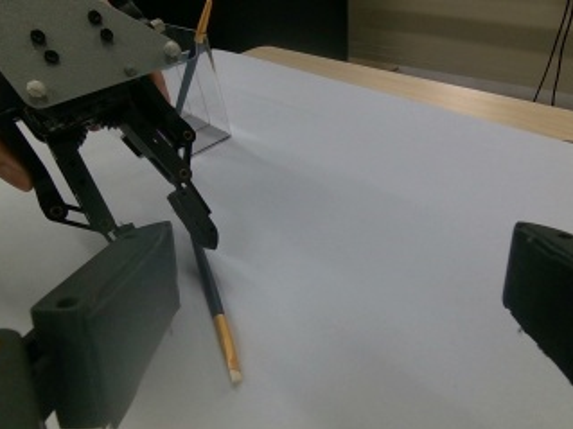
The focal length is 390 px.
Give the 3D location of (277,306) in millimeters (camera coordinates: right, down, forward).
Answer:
(-5, 54, 229)

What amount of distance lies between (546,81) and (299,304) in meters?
1.410

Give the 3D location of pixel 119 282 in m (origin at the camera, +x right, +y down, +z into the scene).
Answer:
(-0.029, 0.012, 0.070)

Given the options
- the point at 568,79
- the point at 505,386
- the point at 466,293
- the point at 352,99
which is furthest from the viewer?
the point at 568,79

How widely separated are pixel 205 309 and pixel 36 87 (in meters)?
0.141

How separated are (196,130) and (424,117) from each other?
0.220 m

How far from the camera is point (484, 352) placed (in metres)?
0.186

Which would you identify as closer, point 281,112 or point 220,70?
point 281,112

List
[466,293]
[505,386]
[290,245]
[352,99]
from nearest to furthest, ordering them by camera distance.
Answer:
[505,386] < [466,293] < [290,245] < [352,99]

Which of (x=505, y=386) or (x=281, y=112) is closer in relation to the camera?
(x=505, y=386)

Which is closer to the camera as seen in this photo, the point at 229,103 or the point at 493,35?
the point at 229,103

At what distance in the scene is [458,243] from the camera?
9.56 inches

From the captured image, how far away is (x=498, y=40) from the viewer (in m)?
1.272

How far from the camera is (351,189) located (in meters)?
0.304

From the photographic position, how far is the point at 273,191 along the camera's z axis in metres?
0.319

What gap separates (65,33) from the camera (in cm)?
15.8

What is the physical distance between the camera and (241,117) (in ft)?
1.431

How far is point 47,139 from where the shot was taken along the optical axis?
19.6 cm

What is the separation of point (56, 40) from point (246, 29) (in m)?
0.991

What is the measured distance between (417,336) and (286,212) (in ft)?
0.440

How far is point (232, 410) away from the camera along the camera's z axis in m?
0.186

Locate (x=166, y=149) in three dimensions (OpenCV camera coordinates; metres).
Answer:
(-0.068, -0.037, 0.225)
